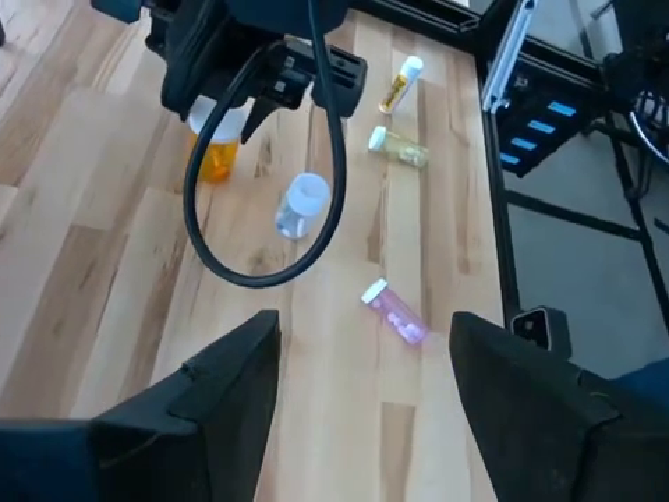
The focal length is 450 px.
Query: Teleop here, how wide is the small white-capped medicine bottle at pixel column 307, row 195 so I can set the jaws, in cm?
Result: 3.1
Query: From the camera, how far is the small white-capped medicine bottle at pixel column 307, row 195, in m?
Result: 0.367
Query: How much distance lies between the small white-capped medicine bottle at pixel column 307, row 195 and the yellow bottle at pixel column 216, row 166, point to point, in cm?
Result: 9.2
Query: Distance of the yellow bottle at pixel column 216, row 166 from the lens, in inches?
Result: 15.7
